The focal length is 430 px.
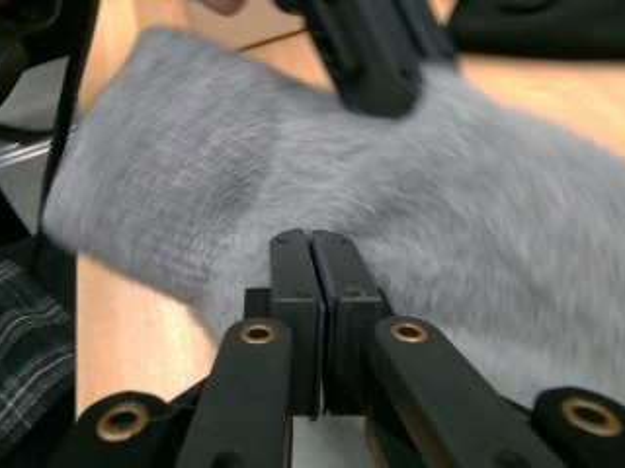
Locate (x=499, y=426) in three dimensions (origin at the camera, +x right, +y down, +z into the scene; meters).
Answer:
(0.023, 0.023, 0.054)

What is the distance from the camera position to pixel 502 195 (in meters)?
0.12

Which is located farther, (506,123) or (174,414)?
(506,123)

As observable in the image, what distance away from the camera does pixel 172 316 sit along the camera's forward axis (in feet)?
0.66

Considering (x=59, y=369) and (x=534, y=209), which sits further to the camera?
(x=59, y=369)

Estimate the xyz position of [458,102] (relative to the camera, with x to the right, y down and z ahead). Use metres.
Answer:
(0.039, -0.036, 0.120)

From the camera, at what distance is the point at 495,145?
0.12m

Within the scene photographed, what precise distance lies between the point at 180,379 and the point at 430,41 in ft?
0.53

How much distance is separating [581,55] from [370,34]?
9.38 inches

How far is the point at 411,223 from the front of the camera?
0.11 metres

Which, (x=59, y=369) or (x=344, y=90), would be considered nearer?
(x=344, y=90)

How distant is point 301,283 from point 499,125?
0.264 feet

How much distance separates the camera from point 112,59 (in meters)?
0.32

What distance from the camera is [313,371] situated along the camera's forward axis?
0.267 ft

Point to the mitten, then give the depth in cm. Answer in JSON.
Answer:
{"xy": [463, 225], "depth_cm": 10.6}

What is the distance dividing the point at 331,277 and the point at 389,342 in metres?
0.02

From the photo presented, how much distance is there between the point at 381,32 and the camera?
8.6 cm

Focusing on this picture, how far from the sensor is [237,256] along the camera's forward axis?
0.425 ft
